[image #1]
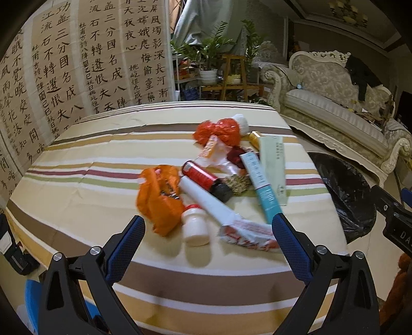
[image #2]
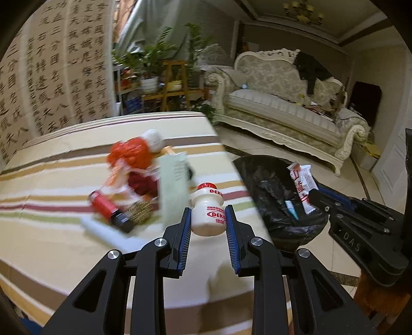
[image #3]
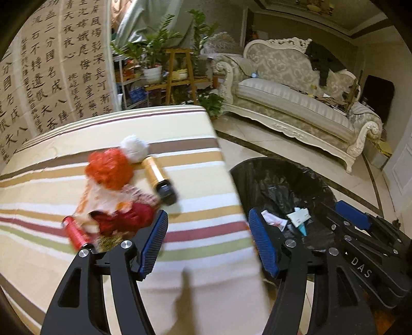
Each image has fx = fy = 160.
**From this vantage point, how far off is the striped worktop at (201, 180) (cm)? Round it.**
The depth of the striped worktop at (201, 180) is 20 cm.

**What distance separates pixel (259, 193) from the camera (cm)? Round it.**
The distance from the camera to pixel (259, 193) is 35 cm.

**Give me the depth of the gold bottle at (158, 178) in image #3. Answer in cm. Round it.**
Measured from the camera, the gold bottle at (158, 178) in image #3 is 17 cm away.

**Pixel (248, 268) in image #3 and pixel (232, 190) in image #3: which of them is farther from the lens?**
Between pixel (232, 190) in image #3 and pixel (248, 268) in image #3, the one that lies farther from the camera is pixel (232, 190) in image #3.

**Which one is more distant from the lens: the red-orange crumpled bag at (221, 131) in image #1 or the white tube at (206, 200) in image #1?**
Of the red-orange crumpled bag at (221, 131) in image #1 and the white tube at (206, 200) in image #1, the one sitting further away is the red-orange crumpled bag.

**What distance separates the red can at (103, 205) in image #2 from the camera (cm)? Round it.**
The red can at (103, 205) in image #2 is at a depth of 15 cm.

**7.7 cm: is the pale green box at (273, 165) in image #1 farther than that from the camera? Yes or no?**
Yes.

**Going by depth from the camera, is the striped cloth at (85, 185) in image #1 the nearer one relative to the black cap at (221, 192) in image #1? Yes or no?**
No.

